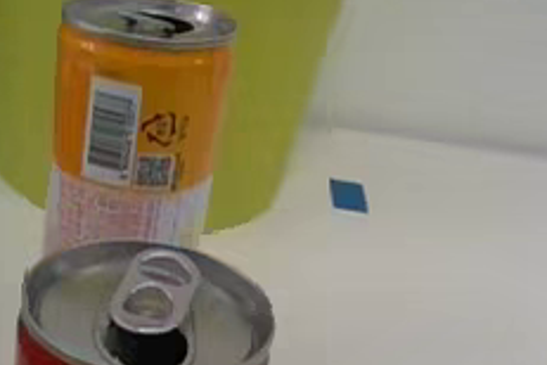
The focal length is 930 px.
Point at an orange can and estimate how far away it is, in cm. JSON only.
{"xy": [136, 100], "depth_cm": 25.6}
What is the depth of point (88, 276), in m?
0.201
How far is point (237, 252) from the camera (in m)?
0.441
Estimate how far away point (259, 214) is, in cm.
47.4
